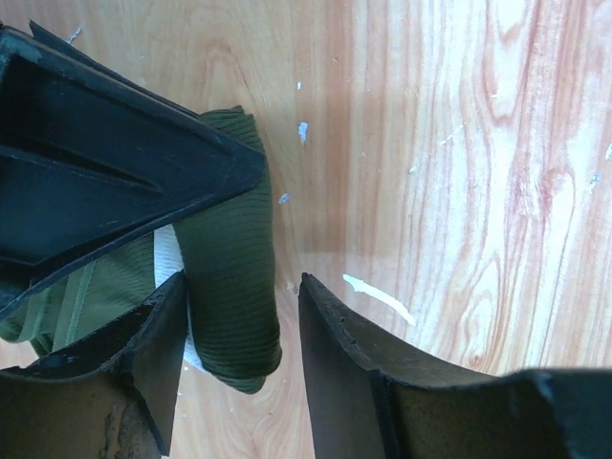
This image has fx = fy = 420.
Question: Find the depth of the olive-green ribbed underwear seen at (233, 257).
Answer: Roughly 5.3 inches.

